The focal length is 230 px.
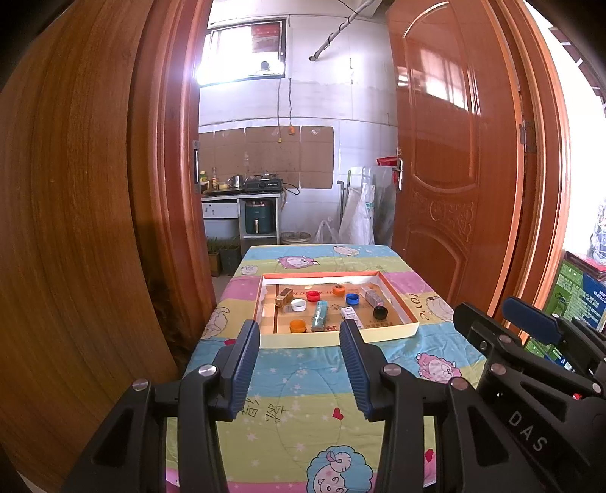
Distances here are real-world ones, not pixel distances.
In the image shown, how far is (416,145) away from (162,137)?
1.11m

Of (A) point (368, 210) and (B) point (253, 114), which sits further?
(B) point (253, 114)

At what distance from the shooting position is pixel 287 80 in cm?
186.4

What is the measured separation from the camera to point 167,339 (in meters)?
0.30

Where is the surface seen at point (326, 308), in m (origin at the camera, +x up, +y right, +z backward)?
(-0.089, 0.053, -0.465)

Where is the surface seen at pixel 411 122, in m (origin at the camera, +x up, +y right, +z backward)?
(0.732, 0.571, -0.930)

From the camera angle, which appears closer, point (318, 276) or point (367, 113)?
point (318, 276)

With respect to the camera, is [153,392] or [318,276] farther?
[318,276]

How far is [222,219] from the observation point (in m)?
2.11

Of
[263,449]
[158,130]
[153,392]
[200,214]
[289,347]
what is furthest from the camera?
[200,214]

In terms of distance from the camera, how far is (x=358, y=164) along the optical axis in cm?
222.8

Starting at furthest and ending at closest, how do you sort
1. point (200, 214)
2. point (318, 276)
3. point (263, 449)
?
1. point (318, 276)
2. point (200, 214)
3. point (263, 449)

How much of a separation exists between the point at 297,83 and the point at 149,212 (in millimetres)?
2413

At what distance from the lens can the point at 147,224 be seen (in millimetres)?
295

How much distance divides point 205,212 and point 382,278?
67.40 inches

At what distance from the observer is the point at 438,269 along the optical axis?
2.903 feet

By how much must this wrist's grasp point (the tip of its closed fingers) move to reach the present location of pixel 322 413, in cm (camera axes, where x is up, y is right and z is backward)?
(-15.8, 2.9, -12.7)

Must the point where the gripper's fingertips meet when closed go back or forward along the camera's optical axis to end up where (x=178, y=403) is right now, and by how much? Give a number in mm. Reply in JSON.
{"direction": "back", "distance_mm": 72}

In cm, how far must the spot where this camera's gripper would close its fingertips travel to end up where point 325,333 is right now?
25.2

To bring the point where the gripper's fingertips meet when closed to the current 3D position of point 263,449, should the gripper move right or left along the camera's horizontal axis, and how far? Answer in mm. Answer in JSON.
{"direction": "left", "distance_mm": 42}

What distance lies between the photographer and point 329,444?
0.700 feet

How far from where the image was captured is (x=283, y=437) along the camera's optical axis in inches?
8.75

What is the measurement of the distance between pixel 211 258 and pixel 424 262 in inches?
68.59

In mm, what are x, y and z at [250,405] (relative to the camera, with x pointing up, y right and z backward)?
(-187, -67, -264)

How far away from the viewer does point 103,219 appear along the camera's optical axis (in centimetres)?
17.4

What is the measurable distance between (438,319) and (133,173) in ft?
2.05

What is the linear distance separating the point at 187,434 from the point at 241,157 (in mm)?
2470
